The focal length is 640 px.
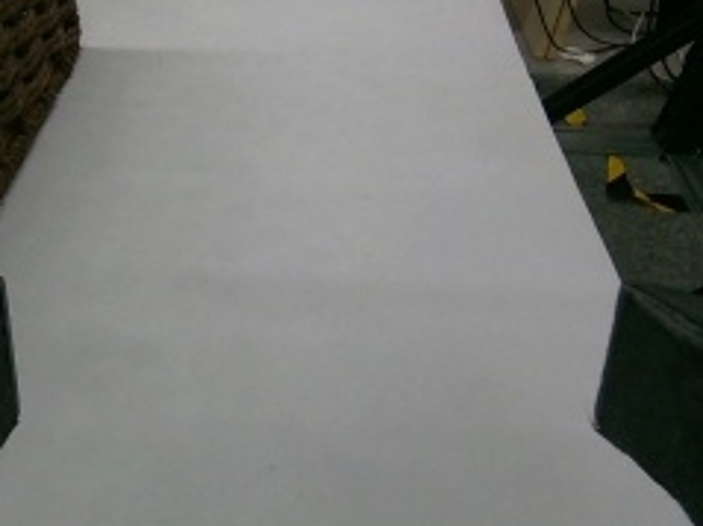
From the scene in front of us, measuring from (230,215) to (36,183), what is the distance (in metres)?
0.075

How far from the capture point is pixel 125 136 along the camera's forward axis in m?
0.245

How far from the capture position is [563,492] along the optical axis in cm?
15.9

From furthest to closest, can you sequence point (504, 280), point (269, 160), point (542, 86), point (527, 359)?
point (542, 86), point (269, 160), point (504, 280), point (527, 359)

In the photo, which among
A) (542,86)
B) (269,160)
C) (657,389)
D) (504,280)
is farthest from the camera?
(542,86)

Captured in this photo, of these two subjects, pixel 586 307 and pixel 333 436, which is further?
pixel 586 307

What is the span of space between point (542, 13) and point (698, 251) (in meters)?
0.641

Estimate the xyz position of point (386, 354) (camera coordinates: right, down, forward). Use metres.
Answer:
(0.009, 0.025, 0.182)

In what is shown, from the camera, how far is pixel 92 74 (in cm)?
27.7

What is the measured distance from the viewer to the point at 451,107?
0.896 ft

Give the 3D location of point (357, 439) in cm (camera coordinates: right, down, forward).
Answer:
(0.1, 4.4, 16.3)

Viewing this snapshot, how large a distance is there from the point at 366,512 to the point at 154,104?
0.190m

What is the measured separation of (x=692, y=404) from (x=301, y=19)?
290 mm

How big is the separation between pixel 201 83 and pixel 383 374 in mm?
166

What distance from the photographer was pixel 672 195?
4.014ft

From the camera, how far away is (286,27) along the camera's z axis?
317 millimetres

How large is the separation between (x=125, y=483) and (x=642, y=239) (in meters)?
1.129

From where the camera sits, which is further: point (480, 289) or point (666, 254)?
point (666, 254)

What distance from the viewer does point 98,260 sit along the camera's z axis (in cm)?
19.7

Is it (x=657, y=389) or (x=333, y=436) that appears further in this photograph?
(x=333, y=436)

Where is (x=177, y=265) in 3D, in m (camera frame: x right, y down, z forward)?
(-0.055, 0.001, 0.198)

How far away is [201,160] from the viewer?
23.7 cm

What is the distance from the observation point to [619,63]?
1073 millimetres
